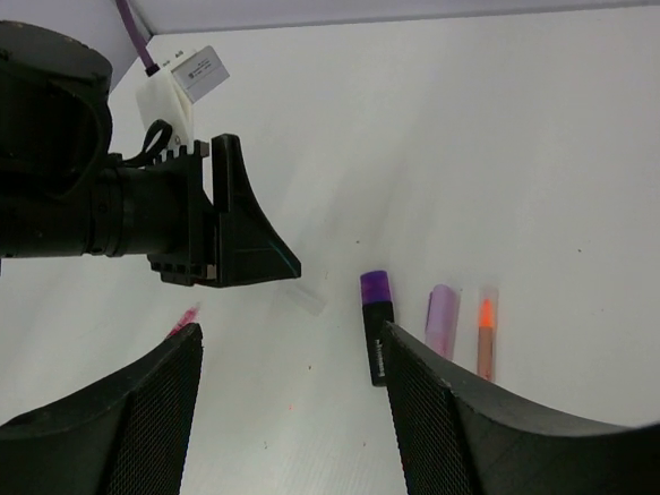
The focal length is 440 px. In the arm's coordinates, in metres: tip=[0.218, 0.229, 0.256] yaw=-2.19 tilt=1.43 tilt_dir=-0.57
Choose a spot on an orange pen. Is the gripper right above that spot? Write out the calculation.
Orange pen: at (490, 297)
Where the gripper would land: (396, 455)
Error right in the picture ~ 0.096 m
Error up in the picture ~ 0.122 m
Picture right, in the arm's axes = (cos(yaw), sin(yaw)) = (cos(-2.19), sin(-2.19)) = (-0.580, -0.814)
Picture up, in the arm's axes = (-sin(yaw), cos(yaw)) = (0.814, -0.580)
Move = error right * picture right + error up * picture up = 0.096 * (-0.580, -0.814) + 0.122 * (0.814, -0.580) = (0.044, -0.149) m
Target = tip + move = (0.218, 0.229) + (0.044, -0.149) = (0.262, 0.080) m
Distance to move = sqrt(0.044**2 + (-0.149)**2) = 0.155 m
Lined up (within 0.02 m)? 0.155 >= 0.02, so no
